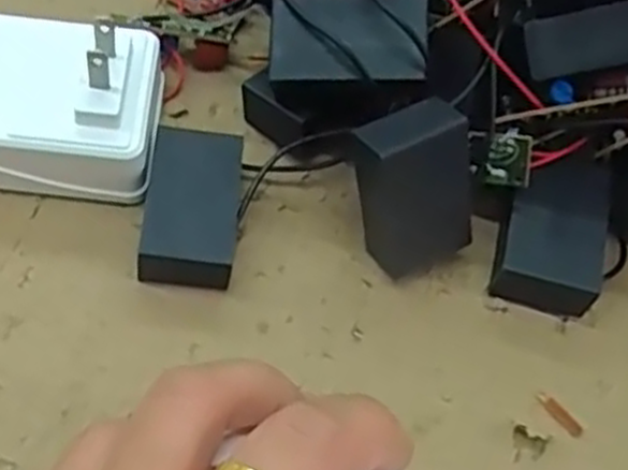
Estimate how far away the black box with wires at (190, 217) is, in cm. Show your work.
Edge pixels: (201, 131), (182, 285)
True span ≈ 4.8 cm
Apparent span = sqrt((201 - 182)^2 + (285 - 131)^2) = 155 px
Focal length ≈ 850 px
Depth = focal length * true span / apparent span = 850 * 4.8 / 155 = 26.3 cm
